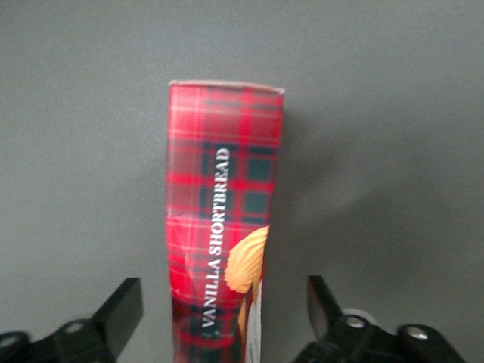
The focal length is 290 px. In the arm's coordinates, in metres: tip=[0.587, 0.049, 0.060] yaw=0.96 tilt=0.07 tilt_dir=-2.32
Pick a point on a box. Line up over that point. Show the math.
Box: at (218, 227)
Going straight down, the gripper lands at: (222, 279)
Error right in the picture: about 0.007 m
Error up in the picture: about 0.045 m
Picture right, in the arm's axes = (cos(yaw), sin(yaw)) = (cos(0.96), sin(0.96)) = (0.574, 0.819)
Picture up, in the arm's axes = (-sin(yaw), cos(yaw)) = (-0.819, 0.574)
Move = error right * picture right + error up * picture up = 0.007 * (0.574, 0.819) + 0.045 * (-0.819, 0.574) = (-0.033, 0.032) m
New position = tip + move = (0.587, 0.049) + (-0.033, 0.032) = (0.554, 0.081) m
Distance to move = sqrt((-0.033)^2 + 0.032^2) = 0.046 m
Already lined up (within 0.02 m)? 0.046 >= 0.02, so no
